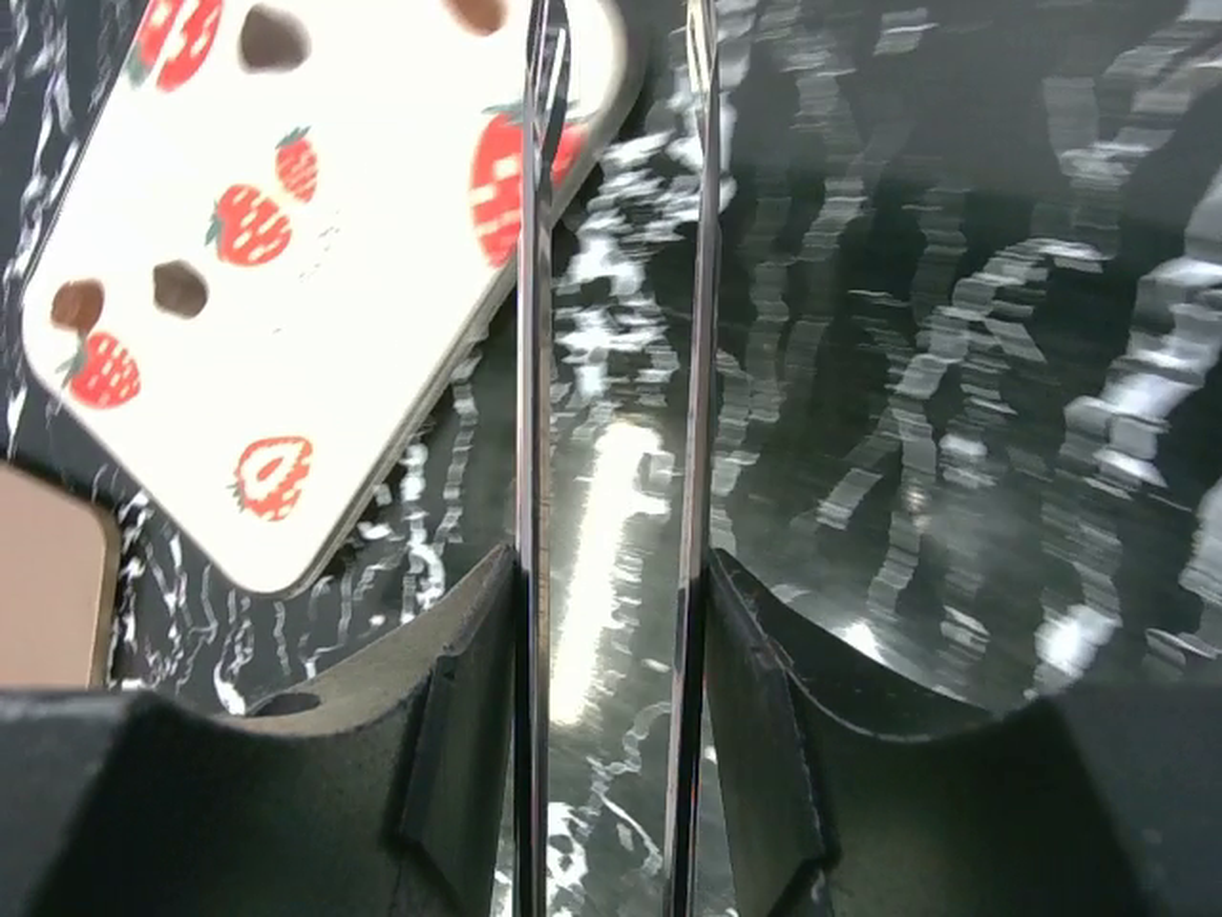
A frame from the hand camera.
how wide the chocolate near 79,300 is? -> Around 0.03 metres.
